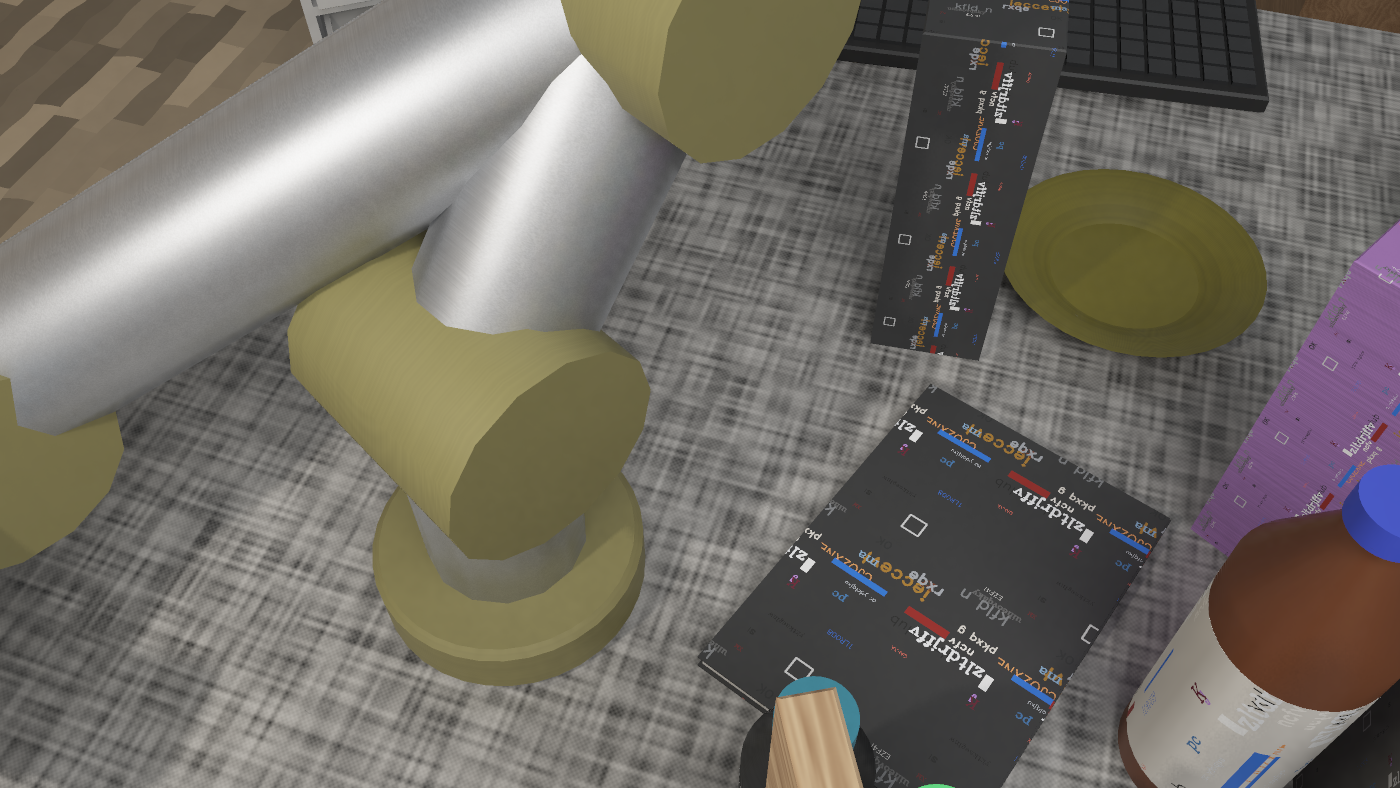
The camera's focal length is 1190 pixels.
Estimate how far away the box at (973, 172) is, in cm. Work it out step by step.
Actual span: about 6.4 cm
Opposite edges: (901, 160), (1029, 182)
Span in the image = sqrt((1029 - 901)^2 + (182 - 160)^2) = 130 px
Distance = focal length * actual span / span in the image = 1190 * 6.4 / 130 = 58.6 cm
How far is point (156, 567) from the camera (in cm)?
61.5
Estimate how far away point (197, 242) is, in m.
0.430
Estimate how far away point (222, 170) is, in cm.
42.4
